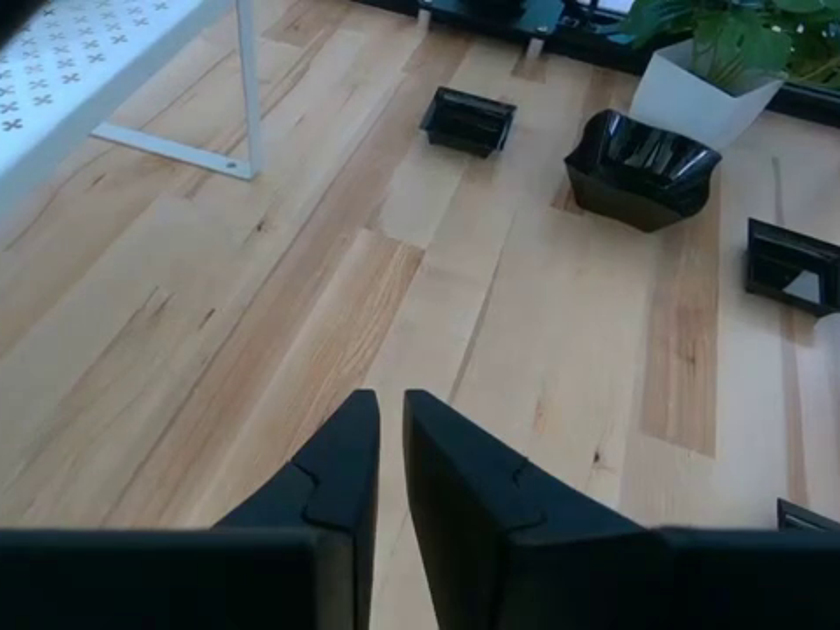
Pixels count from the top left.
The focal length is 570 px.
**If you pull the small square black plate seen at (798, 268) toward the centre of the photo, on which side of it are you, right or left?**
Left

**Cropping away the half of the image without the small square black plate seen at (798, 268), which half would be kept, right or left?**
Right

